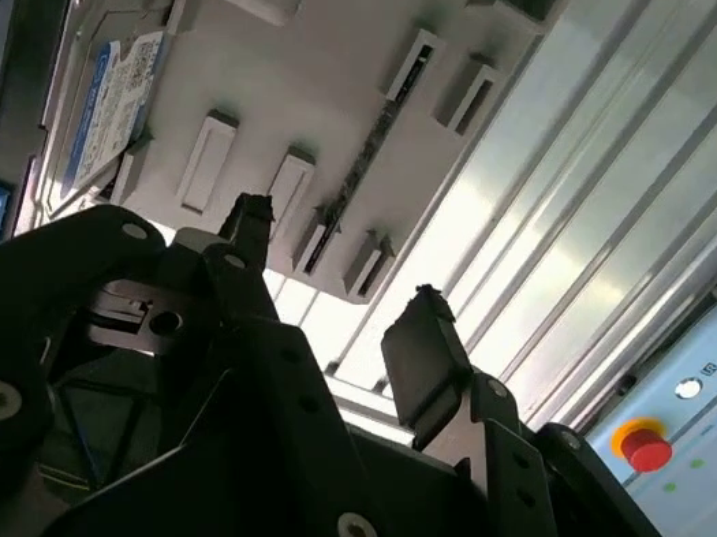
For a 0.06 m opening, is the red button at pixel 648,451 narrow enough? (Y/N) Y
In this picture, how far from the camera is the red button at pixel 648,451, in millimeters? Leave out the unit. 365
